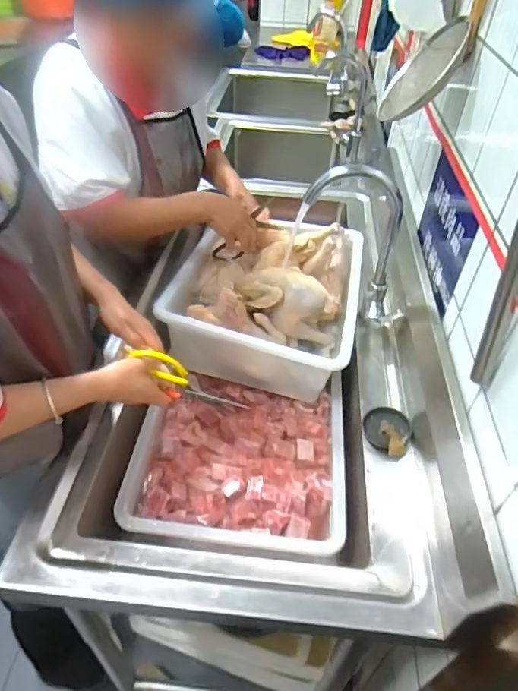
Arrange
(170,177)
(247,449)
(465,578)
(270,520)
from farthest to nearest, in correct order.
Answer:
(170,177)
(247,449)
(270,520)
(465,578)

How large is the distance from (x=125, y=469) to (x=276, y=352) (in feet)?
1.063

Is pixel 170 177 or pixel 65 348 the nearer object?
pixel 65 348

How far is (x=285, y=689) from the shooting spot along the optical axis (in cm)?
107.8

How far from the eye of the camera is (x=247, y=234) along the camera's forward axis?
97.7cm

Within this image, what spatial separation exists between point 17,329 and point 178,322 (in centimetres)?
34.4

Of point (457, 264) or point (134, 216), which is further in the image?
point (134, 216)

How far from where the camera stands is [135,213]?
35.87 inches

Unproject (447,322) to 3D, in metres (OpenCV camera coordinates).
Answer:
(0.299, -0.037, 0.762)

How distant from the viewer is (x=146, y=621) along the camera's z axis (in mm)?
1188

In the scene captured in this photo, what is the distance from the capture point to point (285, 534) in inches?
30.34

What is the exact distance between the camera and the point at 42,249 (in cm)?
62.5

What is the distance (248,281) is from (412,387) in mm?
366

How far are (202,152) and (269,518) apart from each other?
0.812 m

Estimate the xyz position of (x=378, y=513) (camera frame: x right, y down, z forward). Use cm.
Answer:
(17.0, 24.0, 68.4)

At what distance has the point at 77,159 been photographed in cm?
85.6

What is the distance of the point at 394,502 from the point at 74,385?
1.562ft

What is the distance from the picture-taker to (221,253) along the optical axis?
1074 millimetres

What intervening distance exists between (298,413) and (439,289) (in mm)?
355

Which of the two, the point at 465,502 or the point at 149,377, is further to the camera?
the point at 149,377

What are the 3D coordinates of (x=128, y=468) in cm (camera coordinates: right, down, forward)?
(-22.3, 21.0, 82.1)

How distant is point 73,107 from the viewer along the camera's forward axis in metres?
0.810

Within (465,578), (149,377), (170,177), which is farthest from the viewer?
(170,177)
